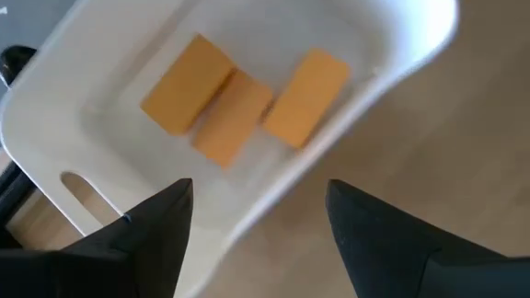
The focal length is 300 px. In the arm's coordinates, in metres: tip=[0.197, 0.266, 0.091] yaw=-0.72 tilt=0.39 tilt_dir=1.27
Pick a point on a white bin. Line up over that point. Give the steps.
White bin: pixel (62, 94)
Going straight down, the gripper lands at: (277, 171)
Error right in the image ~ -0.126 m
Error up in the image ~ 0.050 m
Image right, in the arm's axes = (cos(yaw), sin(yaw)) = (cos(-0.72), sin(-0.72)) = (0.752, -0.659)
Image up, in the arm's axes = (-sin(yaw), cos(yaw)) = (0.659, 0.752)
Move = error right * image right + error up * image up = -0.126 * (0.752, -0.659) + 0.050 * (0.659, 0.752) = (-0.062, 0.121) m
Goal = tip + move = (0.197, 0.266) + (-0.062, 0.121) = (0.135, 0.387) m
Distance to move = sqrt((-0.062)**2 + 0.121**2) = 0.136 m
Lined up already (within 0.02 m)? 0.136 >= 0.02, so no
